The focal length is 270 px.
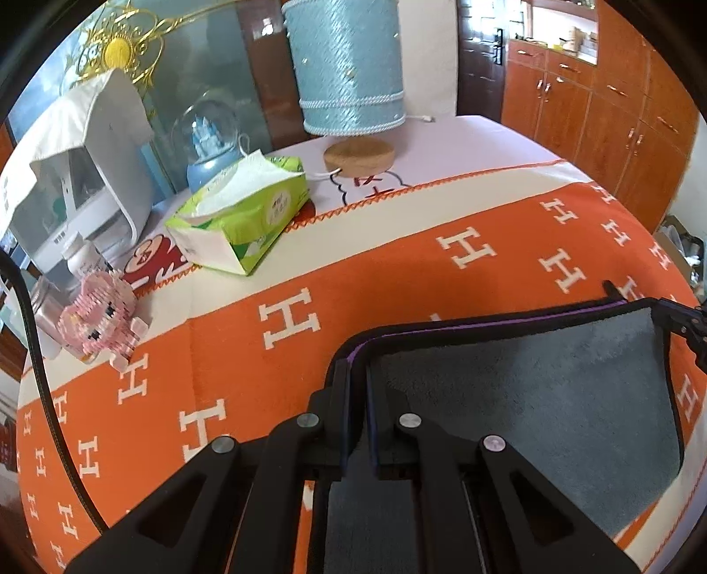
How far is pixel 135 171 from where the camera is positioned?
0.302 m

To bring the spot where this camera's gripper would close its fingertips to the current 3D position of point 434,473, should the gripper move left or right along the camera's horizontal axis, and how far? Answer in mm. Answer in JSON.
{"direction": "right", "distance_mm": 21}

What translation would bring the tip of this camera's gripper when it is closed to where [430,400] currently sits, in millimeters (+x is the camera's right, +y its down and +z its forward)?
(47, 25, 20)

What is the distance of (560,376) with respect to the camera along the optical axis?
0.135 metres

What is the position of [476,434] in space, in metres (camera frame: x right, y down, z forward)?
(0.074, 0.080, 0.134)

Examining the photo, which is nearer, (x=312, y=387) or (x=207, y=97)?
(x=312, y=387)

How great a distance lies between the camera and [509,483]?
0.048 metres

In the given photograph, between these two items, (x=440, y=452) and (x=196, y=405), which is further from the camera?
(x=196, y=405)

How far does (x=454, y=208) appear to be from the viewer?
275 millimetres

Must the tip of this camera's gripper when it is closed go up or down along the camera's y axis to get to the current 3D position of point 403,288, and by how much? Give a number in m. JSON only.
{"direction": "up", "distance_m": 0.044}

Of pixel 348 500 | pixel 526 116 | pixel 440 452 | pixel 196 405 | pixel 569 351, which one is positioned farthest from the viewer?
pixel 526 116

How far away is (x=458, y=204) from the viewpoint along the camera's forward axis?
0.278 m

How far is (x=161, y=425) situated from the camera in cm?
16.5

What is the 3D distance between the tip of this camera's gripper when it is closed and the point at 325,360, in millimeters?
62

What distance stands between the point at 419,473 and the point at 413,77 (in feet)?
2.002

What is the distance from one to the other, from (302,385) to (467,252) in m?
0.184

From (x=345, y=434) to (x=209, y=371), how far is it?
0.538ft

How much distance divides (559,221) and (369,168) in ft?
0.838

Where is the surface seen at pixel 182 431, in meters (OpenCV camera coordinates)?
(-0.131, 0.102, 0.162)

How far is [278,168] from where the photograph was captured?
0.819ft

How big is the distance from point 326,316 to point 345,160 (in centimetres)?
23.3

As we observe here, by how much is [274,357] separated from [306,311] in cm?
4.6

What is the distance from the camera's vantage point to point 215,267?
0.251 metres

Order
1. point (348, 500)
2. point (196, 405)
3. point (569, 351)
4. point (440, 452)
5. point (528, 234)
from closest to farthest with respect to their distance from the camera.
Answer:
point (440, 452) → point (348, 500) → point (569, 351) → point (196, 405) → point (528, 234)

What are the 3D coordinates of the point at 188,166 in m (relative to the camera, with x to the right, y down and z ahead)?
(-0.230, -0.189, 0.300)

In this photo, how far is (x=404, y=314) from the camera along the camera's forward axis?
0.205 metres
